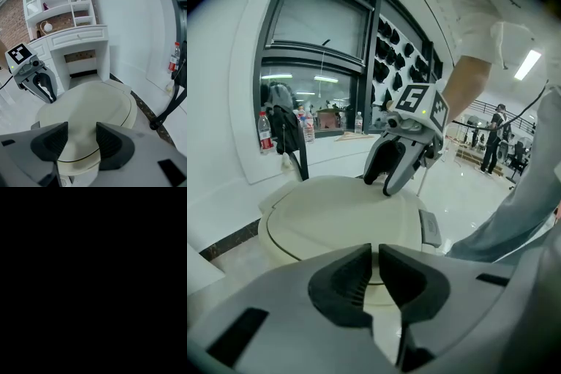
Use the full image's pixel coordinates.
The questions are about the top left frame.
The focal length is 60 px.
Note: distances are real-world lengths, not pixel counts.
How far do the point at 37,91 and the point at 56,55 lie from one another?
805 millimetres

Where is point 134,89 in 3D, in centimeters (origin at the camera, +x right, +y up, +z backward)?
(44.0, 3.8, -64.7)

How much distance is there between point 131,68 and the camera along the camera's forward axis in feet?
2.027

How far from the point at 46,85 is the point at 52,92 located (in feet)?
0.170

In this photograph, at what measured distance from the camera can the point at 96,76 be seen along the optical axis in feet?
4.391

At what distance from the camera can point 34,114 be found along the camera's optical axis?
653mm

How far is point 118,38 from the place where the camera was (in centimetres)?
63.4

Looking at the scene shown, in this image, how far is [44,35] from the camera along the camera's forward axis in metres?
0.725

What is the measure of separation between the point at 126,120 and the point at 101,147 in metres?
0.070

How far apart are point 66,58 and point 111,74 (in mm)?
938

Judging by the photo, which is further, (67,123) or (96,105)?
(96,105)

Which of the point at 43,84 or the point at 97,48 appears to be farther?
the point at 97,48

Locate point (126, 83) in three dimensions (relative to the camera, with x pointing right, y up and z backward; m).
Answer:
(0.405, 0.118, -0.780)

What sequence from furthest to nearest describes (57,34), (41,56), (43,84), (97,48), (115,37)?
(97,48) → (115,37) → (41,56) → (57,34) → (43,84)

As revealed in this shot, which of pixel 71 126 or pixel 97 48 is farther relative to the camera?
pixel 97 48

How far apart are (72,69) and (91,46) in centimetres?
59.9

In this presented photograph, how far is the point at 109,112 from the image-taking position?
126 millimetres

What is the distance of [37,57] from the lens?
0.422 feet

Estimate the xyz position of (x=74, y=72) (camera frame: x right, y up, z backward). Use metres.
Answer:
(-0.402, 0.460, -1.329)

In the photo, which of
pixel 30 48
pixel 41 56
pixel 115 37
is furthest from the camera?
pixel 115 37

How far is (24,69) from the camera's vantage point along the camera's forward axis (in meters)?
0.111

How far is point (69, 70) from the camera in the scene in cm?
127.5

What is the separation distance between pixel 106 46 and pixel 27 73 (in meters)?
0.790
